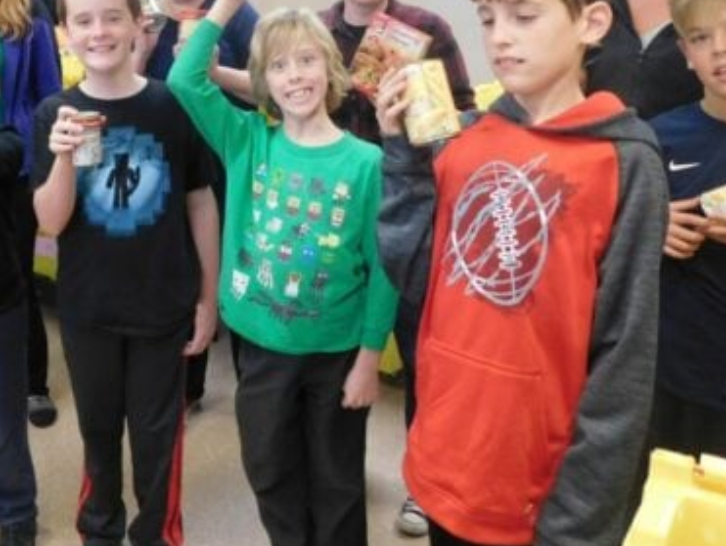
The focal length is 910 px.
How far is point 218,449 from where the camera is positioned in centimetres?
259

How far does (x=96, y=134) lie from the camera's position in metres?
1.54

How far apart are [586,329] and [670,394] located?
0.38 meters

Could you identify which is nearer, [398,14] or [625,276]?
[625,276]

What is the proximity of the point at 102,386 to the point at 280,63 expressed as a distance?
2.46 ft

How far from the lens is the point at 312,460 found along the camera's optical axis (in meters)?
1.74

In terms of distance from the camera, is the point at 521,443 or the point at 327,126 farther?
the point at 327,126

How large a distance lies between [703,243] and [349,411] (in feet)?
2.22

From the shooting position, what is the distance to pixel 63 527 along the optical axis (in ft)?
7.14

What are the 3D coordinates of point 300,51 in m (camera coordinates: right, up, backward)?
(-0.11, 0.38, -1.55)

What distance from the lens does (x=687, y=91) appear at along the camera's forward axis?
1.52m

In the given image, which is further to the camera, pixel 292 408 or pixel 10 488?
pixel 10 488

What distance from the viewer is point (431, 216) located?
4.05ft

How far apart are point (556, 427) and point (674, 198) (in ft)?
1.45

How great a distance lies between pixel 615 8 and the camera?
160 centimetres

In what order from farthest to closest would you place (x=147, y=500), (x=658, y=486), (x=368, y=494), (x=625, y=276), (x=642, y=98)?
(x=368, y=494) > (x=147, y=500) > (x=642, y=98) > (x=625, y=276) > (x=658, y=486)

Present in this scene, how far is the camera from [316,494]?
1.74 m

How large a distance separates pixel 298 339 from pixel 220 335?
188 cm

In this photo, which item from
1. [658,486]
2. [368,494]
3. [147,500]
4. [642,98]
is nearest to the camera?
[658,486]

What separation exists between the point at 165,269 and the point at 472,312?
780 millimetres

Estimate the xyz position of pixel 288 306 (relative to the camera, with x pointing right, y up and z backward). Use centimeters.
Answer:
(-13, -6, -160)

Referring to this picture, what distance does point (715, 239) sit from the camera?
4.47 ft

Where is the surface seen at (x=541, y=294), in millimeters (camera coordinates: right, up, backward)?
(214, -25, -1127)
